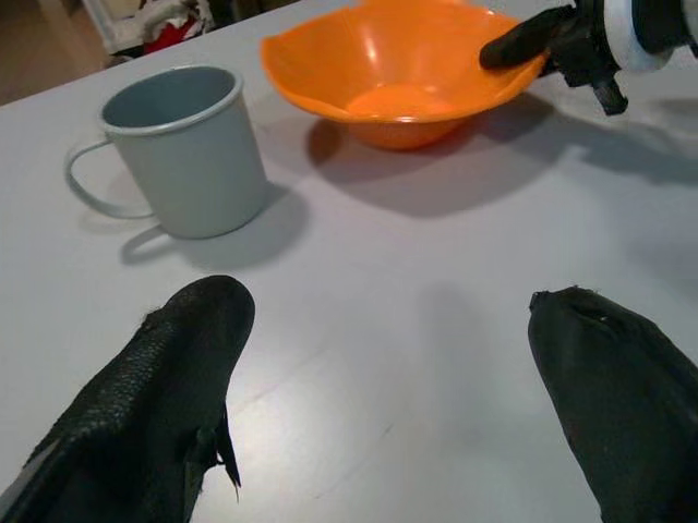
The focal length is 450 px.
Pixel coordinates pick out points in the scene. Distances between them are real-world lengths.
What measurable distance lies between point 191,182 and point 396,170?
14.1 cm

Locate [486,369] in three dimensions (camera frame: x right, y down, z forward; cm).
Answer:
(6.1, 4.8, 20.1)

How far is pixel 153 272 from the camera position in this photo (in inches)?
10.78

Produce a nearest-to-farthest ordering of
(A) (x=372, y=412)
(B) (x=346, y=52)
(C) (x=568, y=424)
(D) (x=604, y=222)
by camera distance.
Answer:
(C) (x=568, y=424) → (A) (x=372, y=412) → (D) (x=604, y=222) → (B) (x=346, y=52)

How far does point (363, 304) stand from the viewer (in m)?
0.237

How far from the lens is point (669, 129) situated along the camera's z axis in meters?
0.309

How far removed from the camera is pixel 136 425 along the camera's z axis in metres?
0.060

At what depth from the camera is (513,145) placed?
0.320 m

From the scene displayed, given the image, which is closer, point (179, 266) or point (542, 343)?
point (542, 343)

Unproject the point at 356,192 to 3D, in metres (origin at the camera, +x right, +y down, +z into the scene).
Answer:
(0.003, -0.048, 0.306)

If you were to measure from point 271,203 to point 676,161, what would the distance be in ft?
0.870

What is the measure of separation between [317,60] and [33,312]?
0.895ft

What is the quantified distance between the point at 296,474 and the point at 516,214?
0.191 metres

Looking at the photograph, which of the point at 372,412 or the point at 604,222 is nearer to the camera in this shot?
the point at 372,412

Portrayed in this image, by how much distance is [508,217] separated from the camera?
0.270 metres

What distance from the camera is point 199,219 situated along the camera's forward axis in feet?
0.889

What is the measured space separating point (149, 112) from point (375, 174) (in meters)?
0.155

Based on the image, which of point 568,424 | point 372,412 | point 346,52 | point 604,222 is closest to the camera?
point 568,424

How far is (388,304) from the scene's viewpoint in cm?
23.5

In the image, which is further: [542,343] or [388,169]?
[388,169]

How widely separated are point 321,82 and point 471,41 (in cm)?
12.5

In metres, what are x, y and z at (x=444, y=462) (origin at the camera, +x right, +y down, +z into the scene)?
(0.036, 0.079, 0.176)

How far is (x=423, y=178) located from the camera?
1.013 feet
